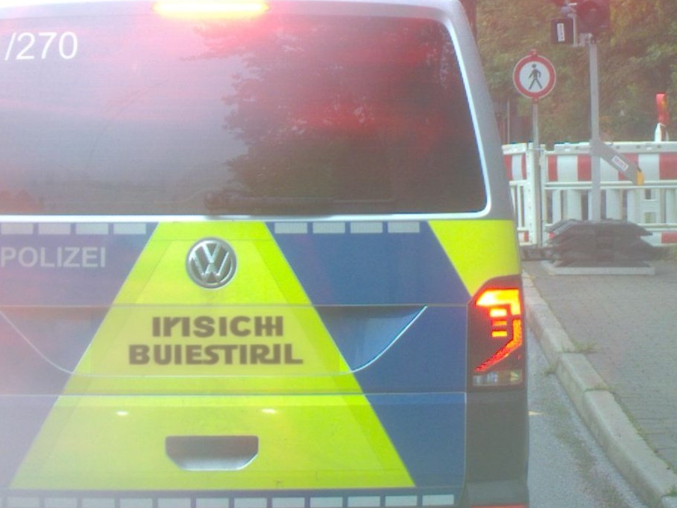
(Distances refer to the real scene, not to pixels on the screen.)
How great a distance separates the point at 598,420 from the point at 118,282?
6.87m

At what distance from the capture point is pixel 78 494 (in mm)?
7014

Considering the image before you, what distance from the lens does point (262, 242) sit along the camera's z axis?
275 inches

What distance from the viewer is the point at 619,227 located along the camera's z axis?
24.2m

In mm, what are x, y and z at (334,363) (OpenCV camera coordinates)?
(-12, 298, 7034)

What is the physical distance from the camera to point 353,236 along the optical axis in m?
7.01

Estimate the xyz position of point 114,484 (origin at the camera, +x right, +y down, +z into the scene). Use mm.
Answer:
(-614, 628, 7026)

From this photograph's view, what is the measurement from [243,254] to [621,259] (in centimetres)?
1556

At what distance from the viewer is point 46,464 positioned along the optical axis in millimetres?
6996

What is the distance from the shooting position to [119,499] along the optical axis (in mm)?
6987

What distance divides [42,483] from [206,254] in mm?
773

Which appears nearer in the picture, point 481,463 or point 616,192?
point 481,463

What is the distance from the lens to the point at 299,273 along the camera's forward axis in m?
7.01

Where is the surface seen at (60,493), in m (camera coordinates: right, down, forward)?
(-0.76, 0.65, 7.02)

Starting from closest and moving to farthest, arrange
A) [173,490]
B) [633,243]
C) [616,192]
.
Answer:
[173,490], [616,192], [633,243]

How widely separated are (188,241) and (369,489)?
835 millimetres

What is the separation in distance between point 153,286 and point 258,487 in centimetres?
61

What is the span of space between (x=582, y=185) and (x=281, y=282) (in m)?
17.7

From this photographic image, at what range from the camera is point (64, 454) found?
6.98 metres

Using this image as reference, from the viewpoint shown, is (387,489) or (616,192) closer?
(387,489)

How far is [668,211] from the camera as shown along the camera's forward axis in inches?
954

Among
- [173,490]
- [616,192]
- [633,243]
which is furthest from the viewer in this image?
[633,243]

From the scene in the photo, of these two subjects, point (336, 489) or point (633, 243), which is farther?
point (633, 243)
